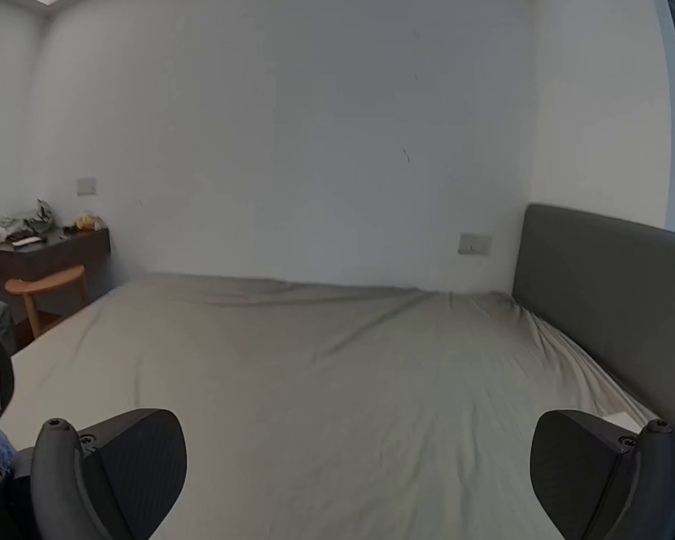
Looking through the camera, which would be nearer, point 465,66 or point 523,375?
point 523,375

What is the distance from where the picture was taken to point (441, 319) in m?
1.168

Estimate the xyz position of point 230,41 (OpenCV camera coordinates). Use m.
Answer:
(-0.547, -1.113, 1.199)

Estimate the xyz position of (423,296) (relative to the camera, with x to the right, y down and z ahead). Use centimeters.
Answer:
(40.1, 12.5, 140.7)

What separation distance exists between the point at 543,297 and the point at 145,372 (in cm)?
151.3

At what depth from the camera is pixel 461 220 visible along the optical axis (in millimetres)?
1406

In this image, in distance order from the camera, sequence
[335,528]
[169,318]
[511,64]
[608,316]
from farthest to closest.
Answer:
[511,64] > [169,318] > [608,316] > [335,528]

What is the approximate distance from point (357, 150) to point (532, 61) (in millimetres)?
1087

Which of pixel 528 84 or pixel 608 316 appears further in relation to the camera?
pixel 528 84

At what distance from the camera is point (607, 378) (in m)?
0.688

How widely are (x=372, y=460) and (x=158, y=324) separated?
871mm

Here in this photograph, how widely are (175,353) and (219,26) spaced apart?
4.954 ft

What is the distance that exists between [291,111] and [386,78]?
46.8 centimetres

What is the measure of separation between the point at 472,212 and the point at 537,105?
695 millimetres

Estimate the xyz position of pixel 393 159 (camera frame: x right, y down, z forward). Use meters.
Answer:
(0.252, -0.507, 1.343)

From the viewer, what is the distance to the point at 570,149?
101.8 centimetres

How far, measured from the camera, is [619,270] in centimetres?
72.2

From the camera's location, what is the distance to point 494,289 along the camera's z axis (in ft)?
4.902

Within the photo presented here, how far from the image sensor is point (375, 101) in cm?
127.2

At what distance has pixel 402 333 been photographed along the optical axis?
106.5 cm

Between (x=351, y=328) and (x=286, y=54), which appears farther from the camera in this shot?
(x=286, y=54)

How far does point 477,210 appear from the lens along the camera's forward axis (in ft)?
4.559

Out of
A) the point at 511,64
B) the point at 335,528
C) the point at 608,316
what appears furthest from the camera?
the point at 511,64
